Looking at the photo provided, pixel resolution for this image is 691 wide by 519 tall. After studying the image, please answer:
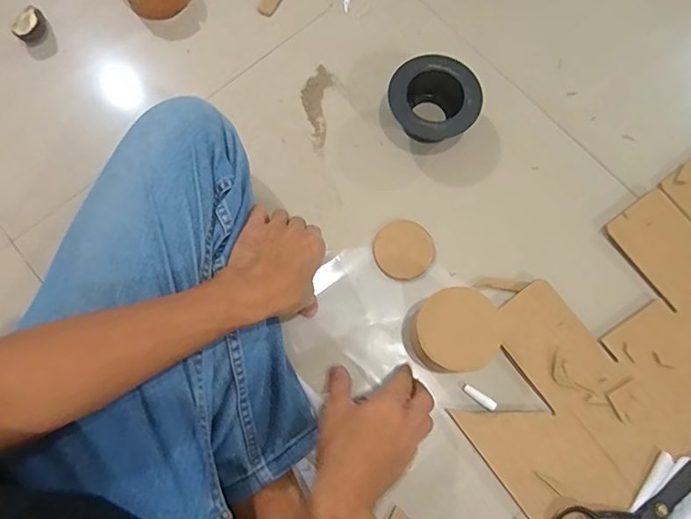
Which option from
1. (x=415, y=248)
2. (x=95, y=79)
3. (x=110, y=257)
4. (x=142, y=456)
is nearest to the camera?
(x=142, y=456)

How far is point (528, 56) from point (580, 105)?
97mm

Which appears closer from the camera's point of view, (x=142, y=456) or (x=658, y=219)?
(x=142, y=456)

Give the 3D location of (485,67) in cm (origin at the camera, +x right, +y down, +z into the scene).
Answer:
(18.4, -25.2, 65.0)

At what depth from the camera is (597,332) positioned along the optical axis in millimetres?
562

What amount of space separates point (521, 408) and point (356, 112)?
0.406 meters

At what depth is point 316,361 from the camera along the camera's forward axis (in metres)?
0.548

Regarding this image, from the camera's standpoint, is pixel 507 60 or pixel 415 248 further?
pixel 507 60

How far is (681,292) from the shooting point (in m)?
0.571

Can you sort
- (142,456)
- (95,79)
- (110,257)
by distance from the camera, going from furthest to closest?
(95,79)
(110,257)
(142,456)

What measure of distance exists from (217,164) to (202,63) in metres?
0.241

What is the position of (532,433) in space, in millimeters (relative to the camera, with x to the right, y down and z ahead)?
(199, 185, 527)

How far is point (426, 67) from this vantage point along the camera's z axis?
0.588 meters

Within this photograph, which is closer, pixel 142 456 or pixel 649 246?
pixel 142 456

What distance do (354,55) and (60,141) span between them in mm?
392

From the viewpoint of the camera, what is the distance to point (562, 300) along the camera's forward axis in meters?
0.561

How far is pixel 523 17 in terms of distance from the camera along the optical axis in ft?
2.237

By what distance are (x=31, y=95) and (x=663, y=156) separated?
811 millimetres

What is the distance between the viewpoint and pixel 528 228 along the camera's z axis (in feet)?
1.967

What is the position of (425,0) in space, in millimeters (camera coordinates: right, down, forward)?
(111, -357, 682)

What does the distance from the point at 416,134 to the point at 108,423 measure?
434mm

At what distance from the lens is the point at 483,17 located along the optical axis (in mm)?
678

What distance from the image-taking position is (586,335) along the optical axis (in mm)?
554
